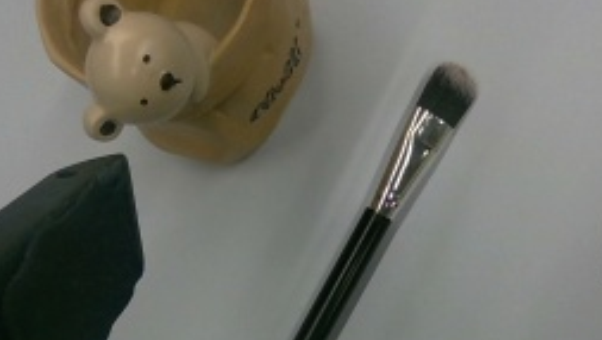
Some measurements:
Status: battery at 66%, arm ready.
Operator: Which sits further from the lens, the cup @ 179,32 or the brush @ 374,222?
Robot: the brush
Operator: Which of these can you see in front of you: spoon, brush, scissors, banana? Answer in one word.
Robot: Brush
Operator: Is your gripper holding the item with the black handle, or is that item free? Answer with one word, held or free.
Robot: Free
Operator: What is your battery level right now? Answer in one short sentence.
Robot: My battery is at 66%.
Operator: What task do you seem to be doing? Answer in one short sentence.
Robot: I may be about to pick up the makeup brush, perhaps to put it in the bear-decorated holder.
